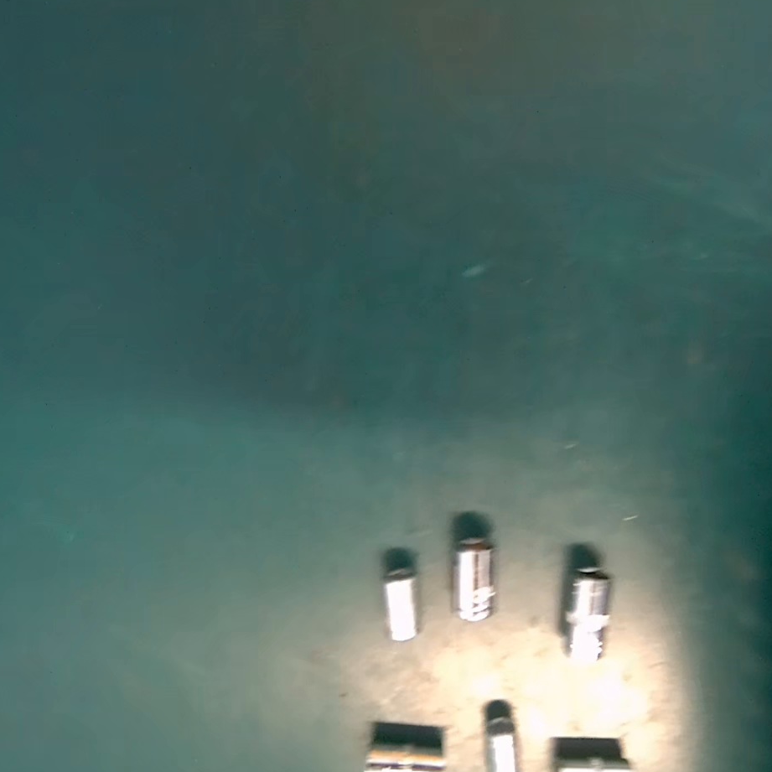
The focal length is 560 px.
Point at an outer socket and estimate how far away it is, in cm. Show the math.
Position in the image: (475, 554)
Endpoints: (474, 537), (474, 621)
Apparent size = 621 − 537 = 84 px
Actual size ≈ 2.5 cm
Distance from the camera = focal length × actual size / apparent size = 560 × 2.5 / 84 = 16.7 cm
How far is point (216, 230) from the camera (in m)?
0.164
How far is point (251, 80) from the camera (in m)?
0.157
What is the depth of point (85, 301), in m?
0.168
